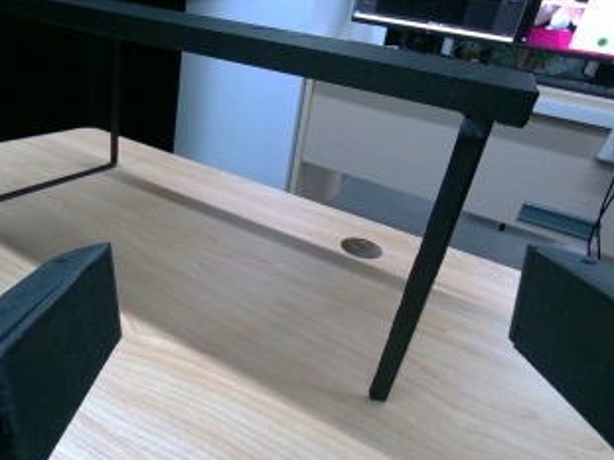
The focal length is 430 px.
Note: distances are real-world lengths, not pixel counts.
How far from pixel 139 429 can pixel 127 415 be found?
1.5 centimetres

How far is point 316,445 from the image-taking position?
311 mm

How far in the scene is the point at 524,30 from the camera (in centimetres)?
146.9

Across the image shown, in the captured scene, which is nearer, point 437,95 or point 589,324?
point 589,324

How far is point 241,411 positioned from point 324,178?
188.4cm

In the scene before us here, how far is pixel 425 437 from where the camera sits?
1.107 feet

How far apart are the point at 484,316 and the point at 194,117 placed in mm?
1873

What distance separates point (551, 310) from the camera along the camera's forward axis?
9.1cm

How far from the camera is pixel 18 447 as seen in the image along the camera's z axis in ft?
0.196

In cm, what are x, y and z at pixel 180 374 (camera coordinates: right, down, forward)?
(-10.3, 11.7, 34.2)

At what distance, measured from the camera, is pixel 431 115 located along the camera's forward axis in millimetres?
1646

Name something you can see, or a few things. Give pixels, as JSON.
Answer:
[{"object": "cable grommet", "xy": [362, 249]}]

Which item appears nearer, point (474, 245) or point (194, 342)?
point (194, 342)

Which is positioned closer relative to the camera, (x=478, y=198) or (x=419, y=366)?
(x=419, y=366)

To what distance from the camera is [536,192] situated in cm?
163.4

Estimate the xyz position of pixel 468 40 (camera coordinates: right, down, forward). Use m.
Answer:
(0.566, -0.667, 1.548)

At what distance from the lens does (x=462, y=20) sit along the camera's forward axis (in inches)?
60.22

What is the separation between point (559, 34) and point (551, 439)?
147.8 cm
